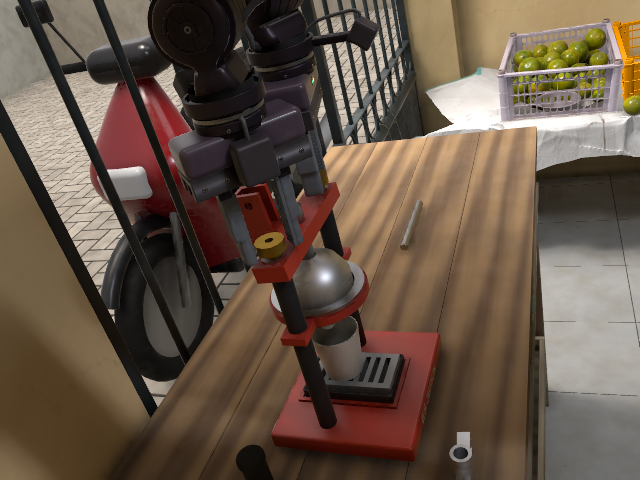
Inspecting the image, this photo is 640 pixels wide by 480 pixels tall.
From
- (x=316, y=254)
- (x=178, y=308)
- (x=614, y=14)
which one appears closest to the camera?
(x=316, y=254)

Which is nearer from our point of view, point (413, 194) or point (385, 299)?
point (385, 299)

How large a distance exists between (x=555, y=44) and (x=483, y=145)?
1.134 m

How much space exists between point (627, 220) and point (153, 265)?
1.725 metres

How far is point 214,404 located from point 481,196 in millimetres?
610

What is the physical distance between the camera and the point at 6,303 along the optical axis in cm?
61.8

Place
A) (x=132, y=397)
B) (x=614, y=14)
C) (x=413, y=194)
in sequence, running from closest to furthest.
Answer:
(x=132, y=397)
(x=413, y=194)
(x=614, y=14)

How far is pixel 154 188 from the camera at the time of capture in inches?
72.78

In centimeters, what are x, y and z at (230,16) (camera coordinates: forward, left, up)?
(45.2, 6.6, 16.6)

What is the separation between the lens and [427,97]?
2541 millimetres

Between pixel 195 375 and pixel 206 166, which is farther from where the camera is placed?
pixel 195 375

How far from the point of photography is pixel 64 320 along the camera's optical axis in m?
0.688

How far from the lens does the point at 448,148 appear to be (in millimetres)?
1329

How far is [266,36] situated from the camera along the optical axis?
0.581 m

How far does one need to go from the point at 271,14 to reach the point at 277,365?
0.475 metres

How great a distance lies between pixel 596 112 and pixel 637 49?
0.604m

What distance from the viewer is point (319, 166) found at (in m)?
0.702

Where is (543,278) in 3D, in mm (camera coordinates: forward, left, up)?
(2116, -775, -133)

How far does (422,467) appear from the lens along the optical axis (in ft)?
2.138

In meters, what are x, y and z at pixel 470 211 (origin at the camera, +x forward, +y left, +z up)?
(1.080, -0.266, 0.050)

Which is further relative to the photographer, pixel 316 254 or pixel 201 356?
pixel 201 356

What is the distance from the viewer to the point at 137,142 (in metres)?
1.842

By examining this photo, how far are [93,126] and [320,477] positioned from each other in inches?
205.74
